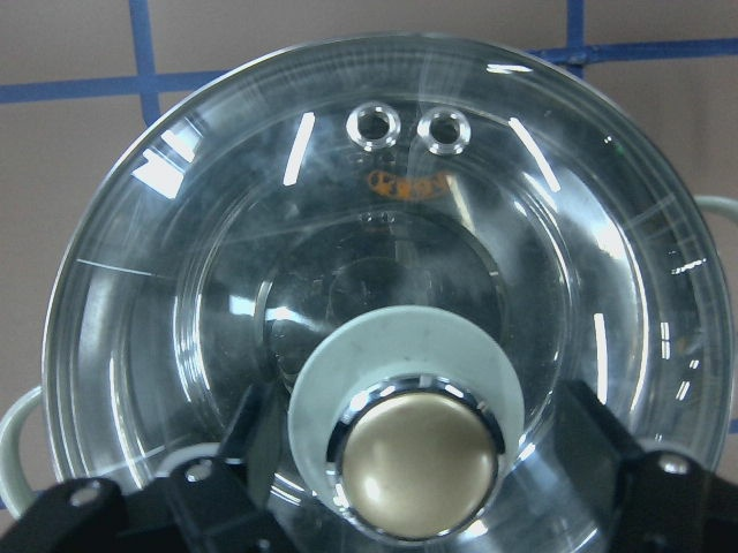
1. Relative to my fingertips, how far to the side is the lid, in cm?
Left 2.0 centimeters.
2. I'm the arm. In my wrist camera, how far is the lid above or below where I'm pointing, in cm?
Up 6.6 centimeters.
